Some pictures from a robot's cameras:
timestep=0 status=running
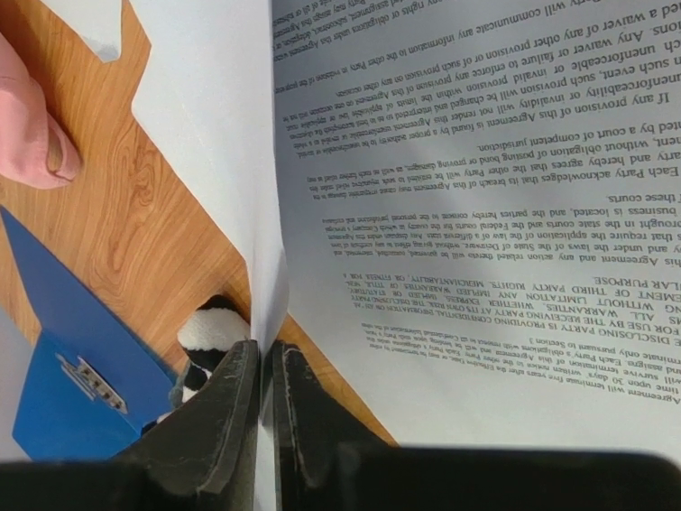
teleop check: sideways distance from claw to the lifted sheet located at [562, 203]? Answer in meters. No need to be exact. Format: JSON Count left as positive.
{"left_m": -0.10}
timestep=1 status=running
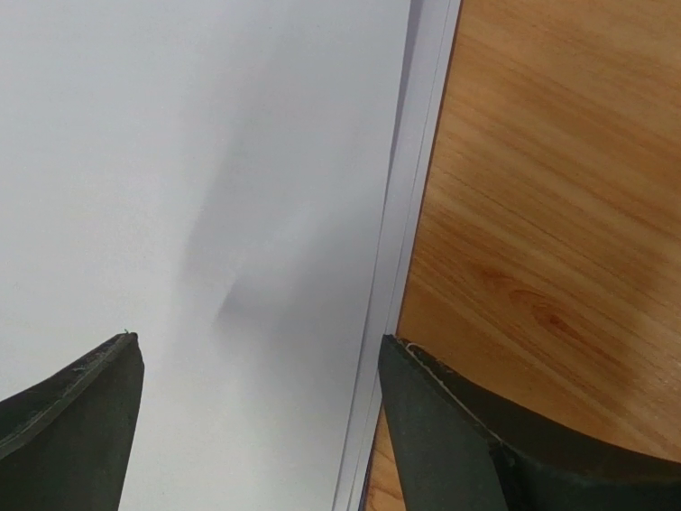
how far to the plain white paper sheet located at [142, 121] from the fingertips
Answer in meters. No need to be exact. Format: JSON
{"result_m": 0.08}
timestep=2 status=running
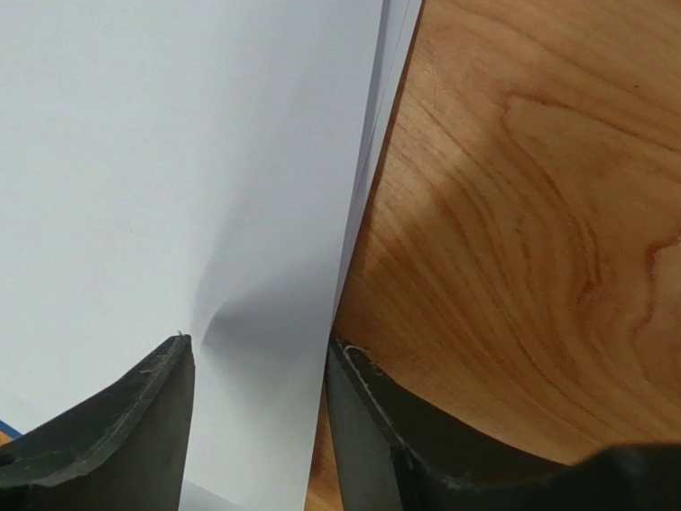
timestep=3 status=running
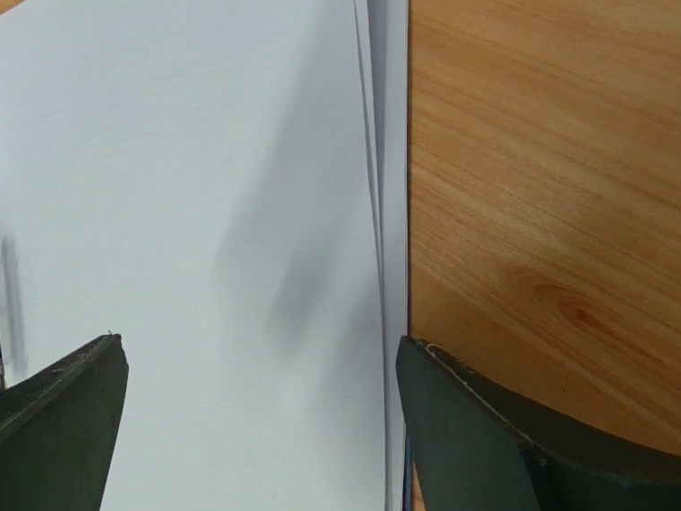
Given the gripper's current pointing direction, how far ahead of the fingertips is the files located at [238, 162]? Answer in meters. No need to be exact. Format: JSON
{"result_m": 0.06}
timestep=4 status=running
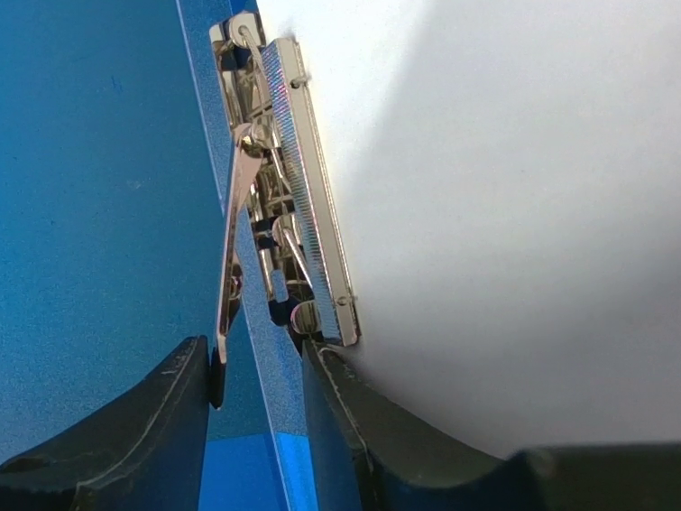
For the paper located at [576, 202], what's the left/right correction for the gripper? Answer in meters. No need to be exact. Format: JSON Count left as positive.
{"left_m": -0.05}
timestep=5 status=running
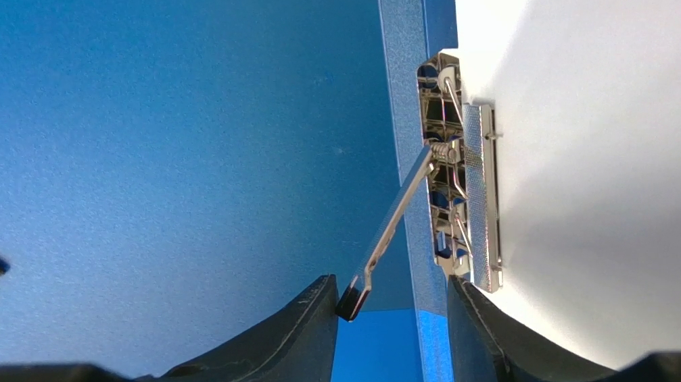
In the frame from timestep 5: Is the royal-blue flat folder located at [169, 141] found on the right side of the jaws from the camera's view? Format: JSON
{"result": false}
